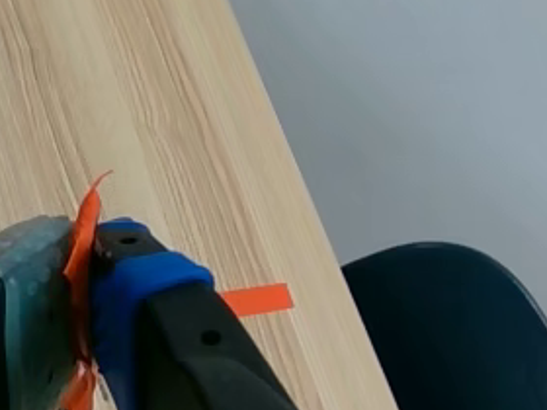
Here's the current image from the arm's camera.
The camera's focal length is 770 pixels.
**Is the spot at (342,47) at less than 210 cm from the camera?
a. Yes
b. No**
a. Yes

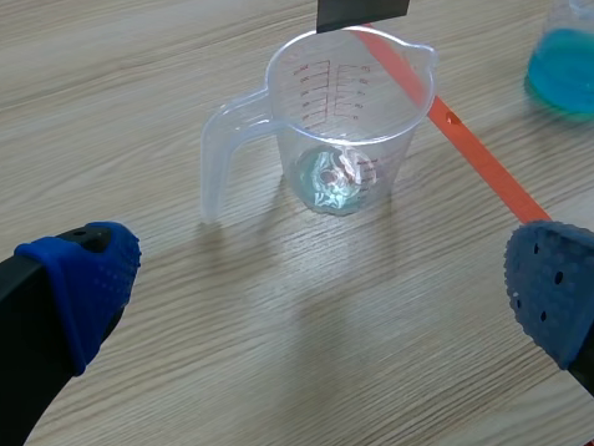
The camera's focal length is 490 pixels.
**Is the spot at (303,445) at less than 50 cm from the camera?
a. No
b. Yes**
b. Yes

